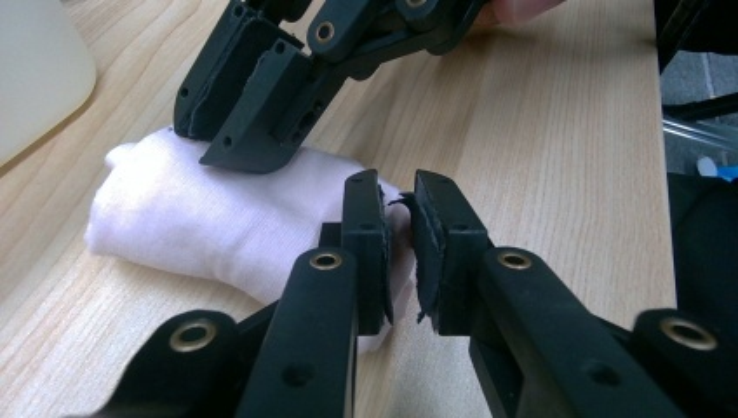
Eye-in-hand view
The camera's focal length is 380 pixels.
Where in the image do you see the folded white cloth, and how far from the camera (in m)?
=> (201, 216), 0.102 metres
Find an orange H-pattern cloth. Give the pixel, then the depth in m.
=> I can't tell, because I don't see any orange H-pattern cloth.
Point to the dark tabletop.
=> I don't see a dark tabletop.
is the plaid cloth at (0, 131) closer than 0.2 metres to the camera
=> I can't spot any plaid cloth.
